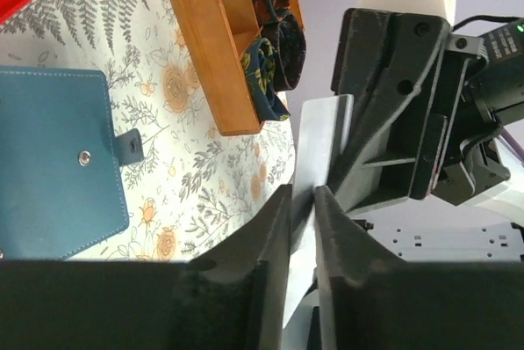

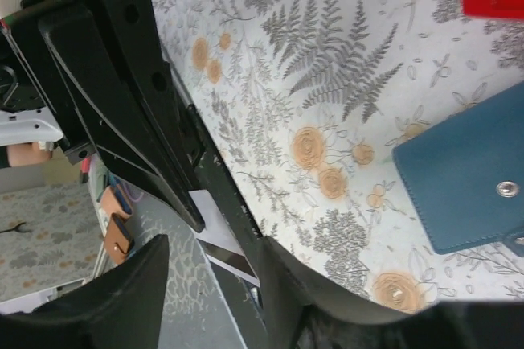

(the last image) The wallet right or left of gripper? right
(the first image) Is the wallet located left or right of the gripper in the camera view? left
